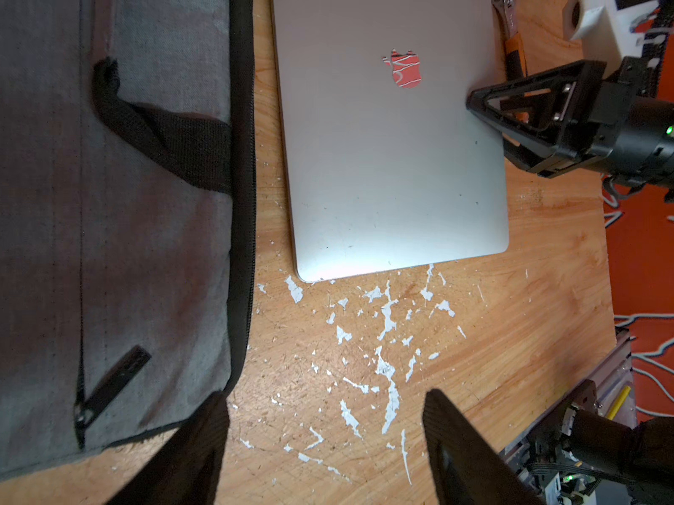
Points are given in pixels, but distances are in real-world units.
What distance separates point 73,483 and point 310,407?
0.452 feet

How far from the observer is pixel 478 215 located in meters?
0.301

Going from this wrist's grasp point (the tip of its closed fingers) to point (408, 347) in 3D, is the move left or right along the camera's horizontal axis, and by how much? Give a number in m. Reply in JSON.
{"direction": "right", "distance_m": 0.072}

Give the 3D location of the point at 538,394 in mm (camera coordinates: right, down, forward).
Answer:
(276, 183, 410)

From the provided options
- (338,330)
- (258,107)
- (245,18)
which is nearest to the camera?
(245,18)

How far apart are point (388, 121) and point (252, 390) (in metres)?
0.223

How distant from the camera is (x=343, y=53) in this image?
0.221 meters

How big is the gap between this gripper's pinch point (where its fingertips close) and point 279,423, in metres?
0.130

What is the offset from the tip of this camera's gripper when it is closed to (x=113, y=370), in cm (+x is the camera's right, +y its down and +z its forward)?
(-9.5, 0.1, 2.6)

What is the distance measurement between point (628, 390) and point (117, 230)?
0.866 meters

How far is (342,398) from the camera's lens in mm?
232

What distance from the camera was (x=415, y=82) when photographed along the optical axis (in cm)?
25.8

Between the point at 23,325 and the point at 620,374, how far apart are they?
0.840m

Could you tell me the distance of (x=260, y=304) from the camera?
0.639ft

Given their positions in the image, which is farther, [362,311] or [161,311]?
[362,311]

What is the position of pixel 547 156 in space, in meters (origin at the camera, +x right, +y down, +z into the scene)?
(0.187, -0.080, 0.261)

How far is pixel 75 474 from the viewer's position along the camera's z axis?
0.140 metres

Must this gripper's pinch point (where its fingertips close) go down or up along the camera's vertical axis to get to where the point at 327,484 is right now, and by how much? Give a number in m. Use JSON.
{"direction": "down", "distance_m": 0.121}

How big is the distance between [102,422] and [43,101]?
13.0 cm

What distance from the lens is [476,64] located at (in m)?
0.305

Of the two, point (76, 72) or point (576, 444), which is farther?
point (576, 444)

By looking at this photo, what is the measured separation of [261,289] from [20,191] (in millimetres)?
126

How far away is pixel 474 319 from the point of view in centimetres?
33.0

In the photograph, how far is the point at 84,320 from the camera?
117 millimetres

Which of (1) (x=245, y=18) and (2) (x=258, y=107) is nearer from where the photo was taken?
(1) (x=245, y=18)

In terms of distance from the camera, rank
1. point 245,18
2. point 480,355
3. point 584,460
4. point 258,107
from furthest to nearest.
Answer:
point 584,460 > point 480,355 > point 258,107 > point 245,18

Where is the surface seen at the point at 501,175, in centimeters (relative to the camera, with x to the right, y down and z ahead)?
(17.8, -7.9, 31.7)
